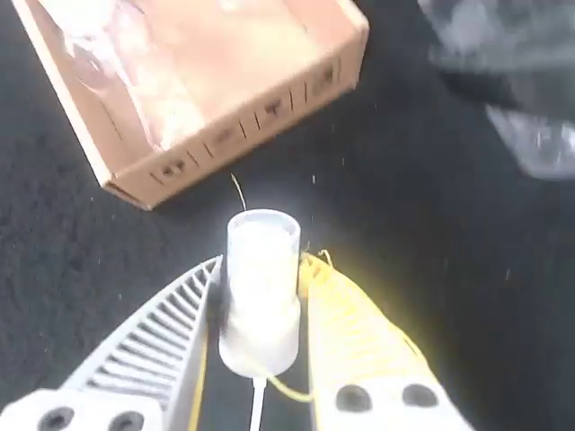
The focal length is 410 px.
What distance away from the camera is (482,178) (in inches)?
9.46

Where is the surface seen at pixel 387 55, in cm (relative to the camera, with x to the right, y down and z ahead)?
(7.4, -10.4, 27.5)

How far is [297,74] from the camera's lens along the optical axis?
0.221 m

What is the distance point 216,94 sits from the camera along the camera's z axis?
0.911 feet

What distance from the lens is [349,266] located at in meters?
0.233

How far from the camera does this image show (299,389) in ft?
0.709

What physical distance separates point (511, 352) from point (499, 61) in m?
0.150

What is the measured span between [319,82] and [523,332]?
0.175 metres

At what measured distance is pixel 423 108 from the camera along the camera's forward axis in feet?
0.849

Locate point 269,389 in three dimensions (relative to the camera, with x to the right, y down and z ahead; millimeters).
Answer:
(-4, 96, 219)

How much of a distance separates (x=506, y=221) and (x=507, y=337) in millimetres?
63

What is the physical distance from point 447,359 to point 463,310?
2.7 centimetres

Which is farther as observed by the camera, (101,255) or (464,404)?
(101,255)

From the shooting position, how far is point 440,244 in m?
0.231

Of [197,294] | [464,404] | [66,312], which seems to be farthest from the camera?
[66,312]

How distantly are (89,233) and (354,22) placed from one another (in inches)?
7.88

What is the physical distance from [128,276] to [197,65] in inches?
5.94

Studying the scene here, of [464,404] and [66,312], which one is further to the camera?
[66,312]

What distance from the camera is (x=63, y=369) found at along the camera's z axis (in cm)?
23.4

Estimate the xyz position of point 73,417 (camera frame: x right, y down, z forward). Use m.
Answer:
(-0.034, 0.035, 0.068)

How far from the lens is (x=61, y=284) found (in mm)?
250

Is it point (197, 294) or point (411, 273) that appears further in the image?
point (411, 273)

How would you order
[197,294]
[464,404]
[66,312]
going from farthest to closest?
[66,312] → [464,404] → [197,294]
